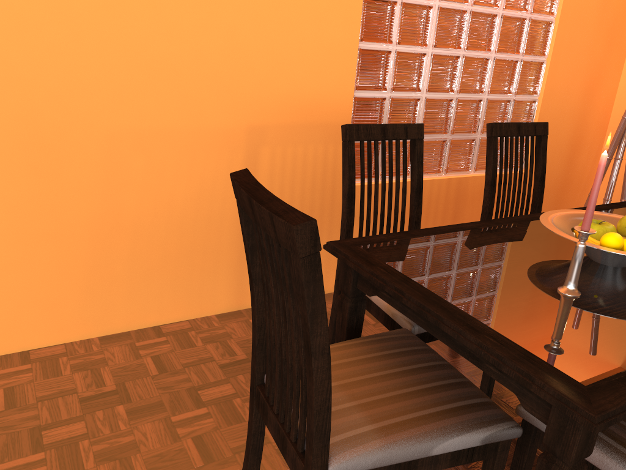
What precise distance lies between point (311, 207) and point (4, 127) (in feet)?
3.51

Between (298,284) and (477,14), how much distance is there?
1.93 meters

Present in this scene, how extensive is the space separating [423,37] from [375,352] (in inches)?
58.3

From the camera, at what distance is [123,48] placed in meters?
1.60

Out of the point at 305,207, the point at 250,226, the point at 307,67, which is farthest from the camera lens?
the point at 305,207

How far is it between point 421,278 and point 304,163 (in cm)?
104

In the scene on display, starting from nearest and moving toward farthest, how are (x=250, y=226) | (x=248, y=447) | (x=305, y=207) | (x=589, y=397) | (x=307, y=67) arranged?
(x=589, y=397) < (x=250, y=226) < (x=248, y=447) < (x=307, y=67) < (x=305, y=207)

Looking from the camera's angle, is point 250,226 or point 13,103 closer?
point 250,226

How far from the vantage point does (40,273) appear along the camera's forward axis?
1696 millimetres

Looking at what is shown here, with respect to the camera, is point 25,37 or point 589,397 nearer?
point 589,397

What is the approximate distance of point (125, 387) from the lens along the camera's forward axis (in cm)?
161

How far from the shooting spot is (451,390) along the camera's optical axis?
1.02 metres

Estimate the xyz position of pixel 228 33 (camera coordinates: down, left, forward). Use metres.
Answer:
(-0.65, 0.27, 1.74)

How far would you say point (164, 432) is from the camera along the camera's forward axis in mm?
1446

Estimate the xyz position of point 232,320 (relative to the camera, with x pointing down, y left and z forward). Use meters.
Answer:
(0.32, 0.30, 2.04)

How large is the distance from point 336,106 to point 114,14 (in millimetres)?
825

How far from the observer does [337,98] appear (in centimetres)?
202

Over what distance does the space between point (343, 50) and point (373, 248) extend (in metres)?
1.01

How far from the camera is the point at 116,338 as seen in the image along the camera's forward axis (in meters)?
1.86

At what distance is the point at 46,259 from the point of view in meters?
1.69

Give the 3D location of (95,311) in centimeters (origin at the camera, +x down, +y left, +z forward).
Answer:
(26, 73, 183)

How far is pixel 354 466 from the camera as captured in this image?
855 mm

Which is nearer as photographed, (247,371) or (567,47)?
(247,371)
